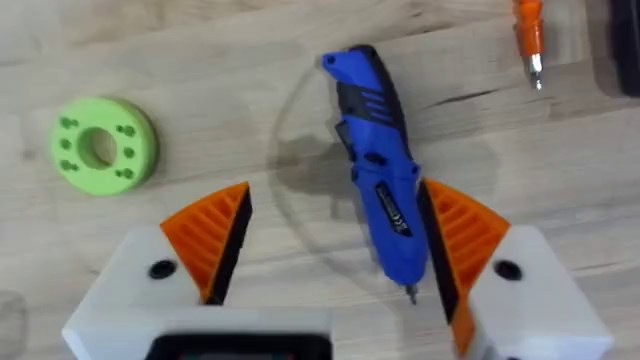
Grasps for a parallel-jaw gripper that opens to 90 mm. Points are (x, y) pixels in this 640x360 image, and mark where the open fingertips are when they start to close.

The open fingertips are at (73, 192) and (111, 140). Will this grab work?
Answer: Yes

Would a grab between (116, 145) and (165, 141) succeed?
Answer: Yes

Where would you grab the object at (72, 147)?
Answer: [[93, 86], [110, 142]]

